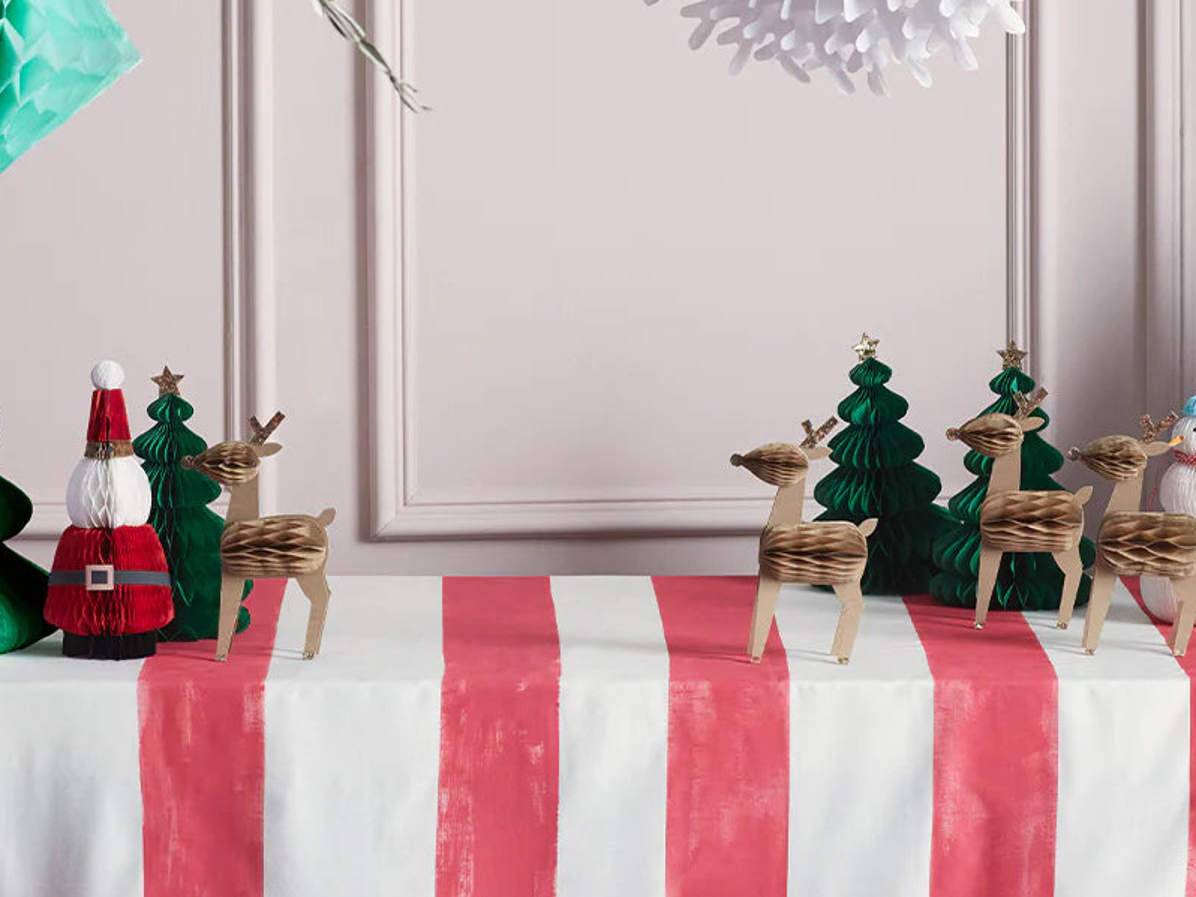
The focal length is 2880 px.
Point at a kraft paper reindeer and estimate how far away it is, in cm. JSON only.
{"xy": [804, 542], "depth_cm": 224.9}
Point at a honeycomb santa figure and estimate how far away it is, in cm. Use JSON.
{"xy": [110, 542], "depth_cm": 223.9}
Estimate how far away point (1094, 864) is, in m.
2.20
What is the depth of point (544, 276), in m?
2.85
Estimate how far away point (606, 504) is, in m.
2.88
